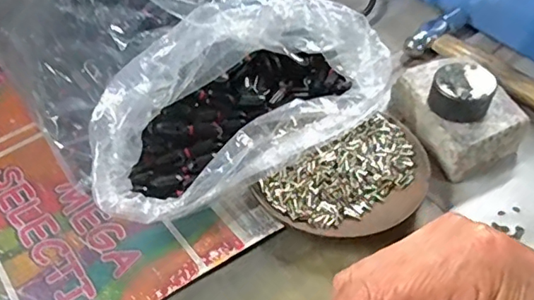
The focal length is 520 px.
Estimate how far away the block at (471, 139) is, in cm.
36.8
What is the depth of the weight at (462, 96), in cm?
34.7
